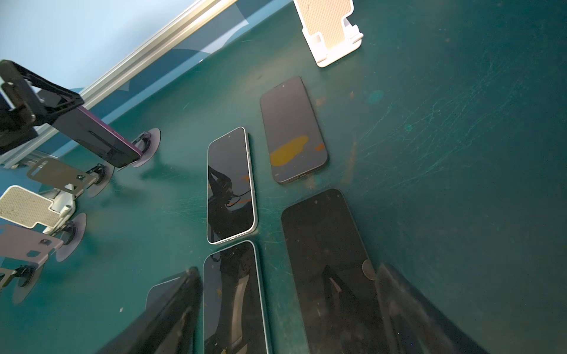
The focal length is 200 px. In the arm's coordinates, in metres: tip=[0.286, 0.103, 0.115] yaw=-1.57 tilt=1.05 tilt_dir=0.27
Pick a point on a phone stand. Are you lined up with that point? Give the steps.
Phone stand: pixel (151, 143)
Spot straight below the gripper: (331, 279)
Error right in the picture ≈ -0.347 m
Error up in the picture ≈ 0.237 m
Picture right, in the arm's axes = (cos(yaw), sin(yaw)) = (cos(-1.57), sin(-1.57)) = (0.001, -1.000)
Picture up, in the arm's axes = (-sin(yaw), cos(yaw)) = (1.000, 0.001)
Move = error right · picture right + error up · picture up = -0.347 · (0.001, -1.000) + 0.237 · (1.000, 0.001) = (0.237, 0.347) m
Target = tip + move = (0.286, 0.103) + (0.237, 0.347) = (0.523, 0.450) m
Distance to move = √(0.237² + 0.347²) = 0.420 m
Lined up (within 0.02 m)? 0.420 ≥ 0.02, so no
